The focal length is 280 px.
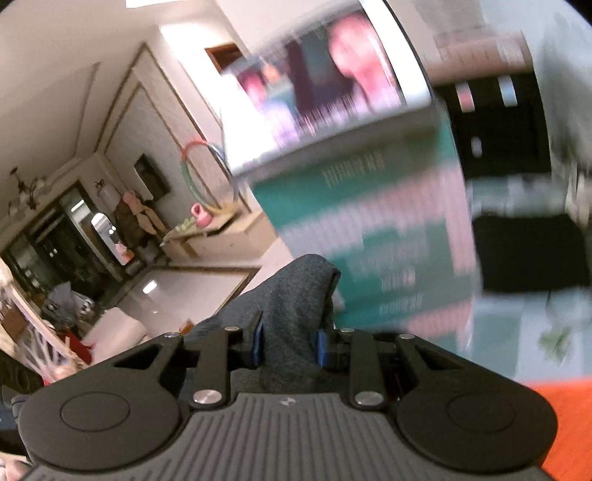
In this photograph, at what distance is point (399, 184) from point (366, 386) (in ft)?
0.502

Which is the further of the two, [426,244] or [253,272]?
[253,272]

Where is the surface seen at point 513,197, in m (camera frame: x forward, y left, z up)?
(0.438, -0.474, 0.115)

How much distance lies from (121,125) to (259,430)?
4.238m

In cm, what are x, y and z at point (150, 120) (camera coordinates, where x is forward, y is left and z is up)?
(268.8, 166.8, 154.4)

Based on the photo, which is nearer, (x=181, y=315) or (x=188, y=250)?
(x=181, y=315)

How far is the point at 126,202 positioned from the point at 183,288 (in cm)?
193.5

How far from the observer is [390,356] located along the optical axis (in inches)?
3.16

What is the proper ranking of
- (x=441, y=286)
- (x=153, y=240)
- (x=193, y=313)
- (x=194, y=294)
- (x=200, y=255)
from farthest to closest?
(x=153, y=240) → (x=200, y=255) → (x=194, y=294) → (x=193, y=313) → (x=441, y=286)

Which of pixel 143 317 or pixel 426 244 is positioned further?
pixel 143 317

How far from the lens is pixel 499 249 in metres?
0.306

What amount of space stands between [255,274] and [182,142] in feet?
5.384

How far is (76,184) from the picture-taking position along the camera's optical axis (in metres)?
3.864

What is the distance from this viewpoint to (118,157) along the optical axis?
12.025 feet

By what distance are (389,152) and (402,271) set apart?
10.2cm

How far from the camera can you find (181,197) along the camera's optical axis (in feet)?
11.013

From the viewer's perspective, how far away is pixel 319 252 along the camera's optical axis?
0.736 ft

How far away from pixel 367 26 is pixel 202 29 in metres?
2.883

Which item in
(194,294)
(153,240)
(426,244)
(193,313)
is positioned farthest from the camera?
(153,240)

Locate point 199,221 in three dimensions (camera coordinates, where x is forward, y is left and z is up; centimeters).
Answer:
(284.1, 98.2, 32.4)

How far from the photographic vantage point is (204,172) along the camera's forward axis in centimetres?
281.2

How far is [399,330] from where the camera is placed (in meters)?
0.268

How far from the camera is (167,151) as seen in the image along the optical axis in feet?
9.455
